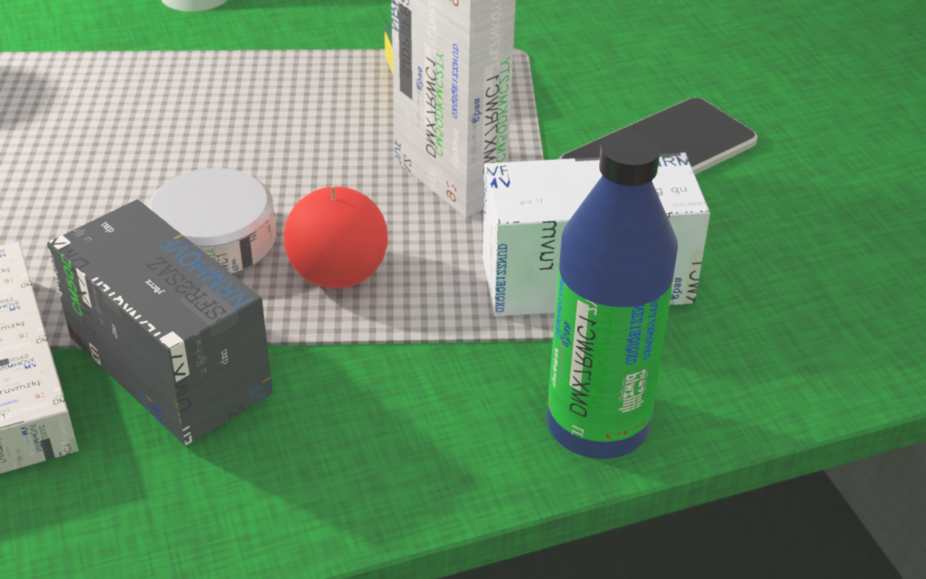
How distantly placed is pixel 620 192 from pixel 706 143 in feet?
1.169

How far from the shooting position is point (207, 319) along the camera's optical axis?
74.4 centimetres

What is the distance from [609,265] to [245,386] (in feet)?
0.785

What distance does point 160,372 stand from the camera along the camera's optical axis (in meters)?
0.751

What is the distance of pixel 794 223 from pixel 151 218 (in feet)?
1.474

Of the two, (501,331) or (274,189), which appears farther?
(274,189)

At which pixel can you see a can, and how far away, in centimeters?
(220, 214), 88.7 centimeters

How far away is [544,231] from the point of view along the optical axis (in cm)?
82.4

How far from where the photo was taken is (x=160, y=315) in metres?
0.746

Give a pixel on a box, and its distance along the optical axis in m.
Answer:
(163, 319), 0.744 m

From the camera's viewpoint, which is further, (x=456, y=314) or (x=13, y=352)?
(x=456, y=314)

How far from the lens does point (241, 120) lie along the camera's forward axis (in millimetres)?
1033

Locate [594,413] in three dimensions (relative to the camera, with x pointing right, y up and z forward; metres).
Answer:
(0.075, -0.070, 0.755)

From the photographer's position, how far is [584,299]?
0.705 m

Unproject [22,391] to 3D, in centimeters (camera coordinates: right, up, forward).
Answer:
(-25.2, -5.9, 76.1)

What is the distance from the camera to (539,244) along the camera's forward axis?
2.725ft

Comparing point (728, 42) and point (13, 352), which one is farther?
point (728, 42)

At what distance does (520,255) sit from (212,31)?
1.452ft

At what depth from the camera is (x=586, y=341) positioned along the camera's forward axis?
0.723m
